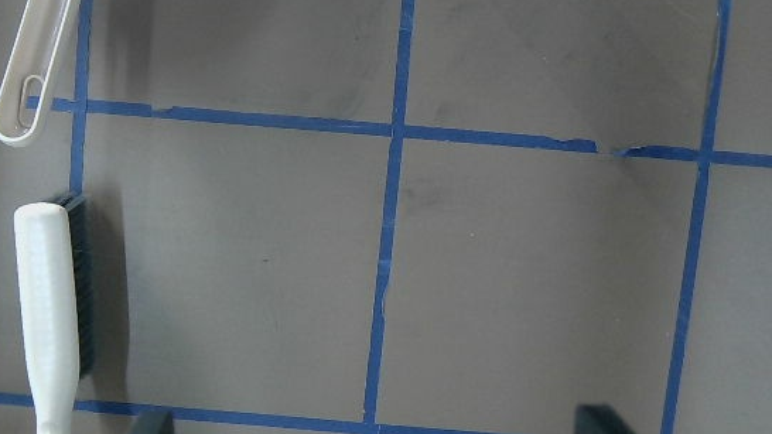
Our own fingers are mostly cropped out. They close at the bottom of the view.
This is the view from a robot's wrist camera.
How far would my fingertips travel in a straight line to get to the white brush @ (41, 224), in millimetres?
around 361 millimetres
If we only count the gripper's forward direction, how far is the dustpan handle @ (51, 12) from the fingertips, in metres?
around 0.287 metres
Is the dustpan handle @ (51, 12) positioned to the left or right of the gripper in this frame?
left
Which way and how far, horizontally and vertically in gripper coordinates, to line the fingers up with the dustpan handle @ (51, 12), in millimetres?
left: 192 millimetres, then up: 147 millimetres
